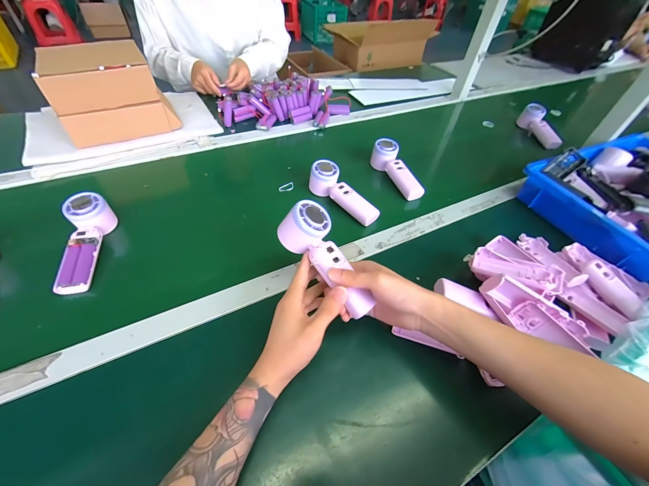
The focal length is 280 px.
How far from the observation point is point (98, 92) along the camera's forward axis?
1.872 feet

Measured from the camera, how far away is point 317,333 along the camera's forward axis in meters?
0.313

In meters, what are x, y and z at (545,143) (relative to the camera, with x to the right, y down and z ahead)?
(0.633, -0.285, 0.807)

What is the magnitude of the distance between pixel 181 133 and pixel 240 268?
479mm

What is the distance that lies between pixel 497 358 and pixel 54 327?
877 mm

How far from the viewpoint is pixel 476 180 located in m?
1.164

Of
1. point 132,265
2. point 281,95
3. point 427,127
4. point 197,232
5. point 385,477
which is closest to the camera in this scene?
point 385,477

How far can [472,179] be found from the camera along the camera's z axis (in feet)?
3.881

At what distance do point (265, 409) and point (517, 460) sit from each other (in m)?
0.344

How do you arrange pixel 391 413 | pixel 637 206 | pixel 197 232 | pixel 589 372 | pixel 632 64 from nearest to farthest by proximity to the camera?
1. pixel 589 372
2. pixel 391 413
3. pixel 637 206
4. pixel 197 232
5. pixel 632 64

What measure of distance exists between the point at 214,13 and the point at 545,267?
3.634 feet

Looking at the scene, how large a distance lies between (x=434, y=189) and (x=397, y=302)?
107.3 cm

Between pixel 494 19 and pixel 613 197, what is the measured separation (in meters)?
0.611

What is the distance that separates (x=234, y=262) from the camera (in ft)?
3.254

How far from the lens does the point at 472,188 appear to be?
1.205m

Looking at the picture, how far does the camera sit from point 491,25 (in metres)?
0.812

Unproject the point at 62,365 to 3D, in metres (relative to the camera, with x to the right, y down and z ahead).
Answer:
(-0.318, 0.149, 0.344)

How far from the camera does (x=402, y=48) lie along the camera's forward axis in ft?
4.279

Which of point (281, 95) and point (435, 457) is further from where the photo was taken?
point (281, 95)

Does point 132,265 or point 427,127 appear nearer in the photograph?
point 132,265

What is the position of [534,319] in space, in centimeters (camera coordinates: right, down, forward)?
(29.3, 10.7, 39.5)

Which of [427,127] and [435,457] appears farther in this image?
[427,127]

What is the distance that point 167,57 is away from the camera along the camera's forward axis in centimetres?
88.1
